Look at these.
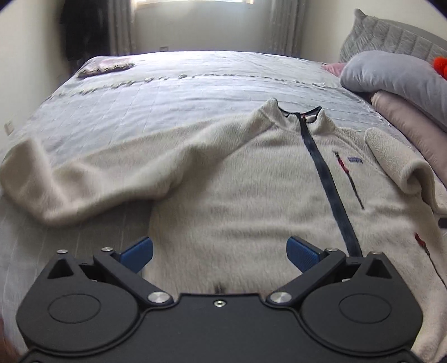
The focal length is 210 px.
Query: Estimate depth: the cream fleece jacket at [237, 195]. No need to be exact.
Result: 30cm
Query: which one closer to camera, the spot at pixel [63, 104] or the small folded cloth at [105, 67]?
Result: The spot at pixel [63, 104]
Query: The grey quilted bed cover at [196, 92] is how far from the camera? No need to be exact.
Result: 59cm
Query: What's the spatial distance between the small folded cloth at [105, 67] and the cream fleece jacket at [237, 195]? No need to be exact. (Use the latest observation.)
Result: 101cm
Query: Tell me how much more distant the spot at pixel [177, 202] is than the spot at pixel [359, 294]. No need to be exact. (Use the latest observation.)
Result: 23cm
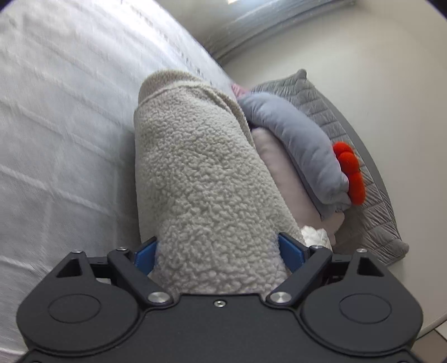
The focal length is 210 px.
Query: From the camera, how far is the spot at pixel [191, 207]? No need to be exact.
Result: 13cm
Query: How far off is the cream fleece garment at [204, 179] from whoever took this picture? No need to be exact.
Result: 14cm
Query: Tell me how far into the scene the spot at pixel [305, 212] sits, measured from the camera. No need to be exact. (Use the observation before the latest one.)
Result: 29cm
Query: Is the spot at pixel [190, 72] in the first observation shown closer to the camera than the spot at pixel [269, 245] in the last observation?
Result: No
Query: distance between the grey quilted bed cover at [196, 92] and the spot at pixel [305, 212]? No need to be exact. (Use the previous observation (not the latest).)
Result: 49cm
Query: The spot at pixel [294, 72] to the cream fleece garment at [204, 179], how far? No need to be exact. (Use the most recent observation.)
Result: 209cm
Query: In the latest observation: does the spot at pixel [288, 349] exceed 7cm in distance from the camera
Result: No
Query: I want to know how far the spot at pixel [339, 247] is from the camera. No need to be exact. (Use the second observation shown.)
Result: 102cm
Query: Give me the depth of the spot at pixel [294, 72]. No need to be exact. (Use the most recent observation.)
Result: 172cm
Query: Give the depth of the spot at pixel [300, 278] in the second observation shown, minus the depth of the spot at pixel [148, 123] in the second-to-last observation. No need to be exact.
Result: -37cm
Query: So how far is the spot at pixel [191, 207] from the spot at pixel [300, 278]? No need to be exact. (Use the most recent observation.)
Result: 8cm
